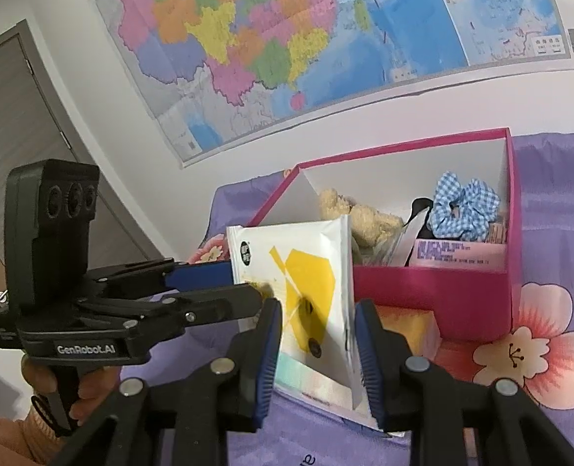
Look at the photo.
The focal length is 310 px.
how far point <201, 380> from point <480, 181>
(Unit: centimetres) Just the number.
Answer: 29.0
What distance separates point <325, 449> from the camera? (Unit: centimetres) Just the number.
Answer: 19.6
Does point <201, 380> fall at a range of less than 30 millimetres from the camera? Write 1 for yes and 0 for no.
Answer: 0
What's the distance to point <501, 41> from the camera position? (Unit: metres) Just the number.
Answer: 0.223
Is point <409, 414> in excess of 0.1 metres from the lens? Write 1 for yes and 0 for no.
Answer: 0
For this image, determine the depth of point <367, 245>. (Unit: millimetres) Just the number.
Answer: 337
